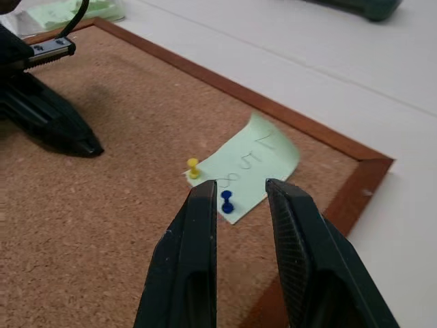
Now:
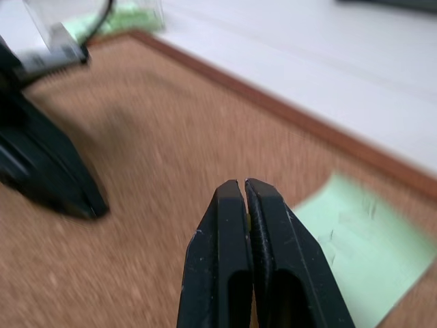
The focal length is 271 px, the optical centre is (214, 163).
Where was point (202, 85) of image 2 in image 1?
[160, 67]
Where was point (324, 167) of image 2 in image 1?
[245, 119]
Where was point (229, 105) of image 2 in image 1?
[181, 81]
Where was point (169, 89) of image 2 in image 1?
[134, 69]
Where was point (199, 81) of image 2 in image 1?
[158, 63]
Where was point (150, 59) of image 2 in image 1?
[115, 46]
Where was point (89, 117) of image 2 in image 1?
[73, 92]
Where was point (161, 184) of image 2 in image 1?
[136, 134]
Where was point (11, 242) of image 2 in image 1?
[36, 173]
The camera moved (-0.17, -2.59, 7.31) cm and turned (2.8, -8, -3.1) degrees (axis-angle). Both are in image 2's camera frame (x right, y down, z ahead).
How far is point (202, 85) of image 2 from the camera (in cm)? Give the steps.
Same point in image 1: (160, 67)
Lens distortion: small
Without the rotation = (160, 67) rotated by (-2.8, 8, 3.1) degrees = (204, 81)
Parallax in y = 81 - 85 = -4 px, too small to triangulate
Depth by eye ~ 21.3 cm
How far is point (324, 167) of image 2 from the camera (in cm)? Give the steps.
Same point in image 1: (245, 119)
Lens distortion: small
Without the rotation = (245, 119) rotated by (-2.8, 8, 3.1) degrees = (286, 134)
Parallax in x = 286 - 324 = -38 px
Pixels from centre = 286 - 214 = 72 px
Depth = (focal length * move right - pixels from centre * move ahead) / parallax = (271 * (-0.17) - 72 * 7.31) / (-38) = (-46.07 - 526.32) / (-38) = -572.39 / (-38) = 15.1 cm
